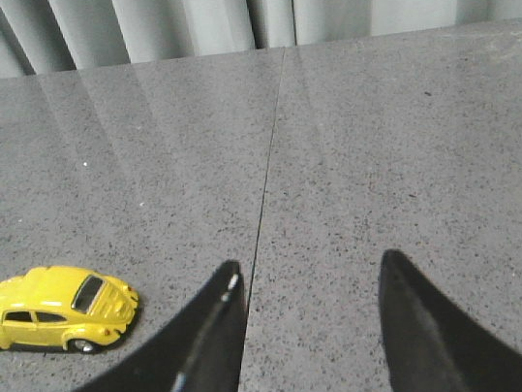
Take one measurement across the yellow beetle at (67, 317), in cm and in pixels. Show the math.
Actual size ≈ 4.9 cm
Endpoints: (66, 349), (70, 267)
Size in the image = √((70 − 66)² + (349 − 267)²) = 82 px
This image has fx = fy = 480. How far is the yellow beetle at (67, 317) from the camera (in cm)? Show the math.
Distance from the camera = focal length × actual size / size in the image = 480 × 4.9 / 82 = 28.7 cm
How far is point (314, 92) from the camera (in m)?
0.55
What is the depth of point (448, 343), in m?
0.07
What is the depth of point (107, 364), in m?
0.29
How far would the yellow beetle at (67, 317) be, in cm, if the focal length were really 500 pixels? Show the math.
Distance from the camera = focal length × actual size / size in the image = 500 × 4.9 / 82 = 29.9 cm
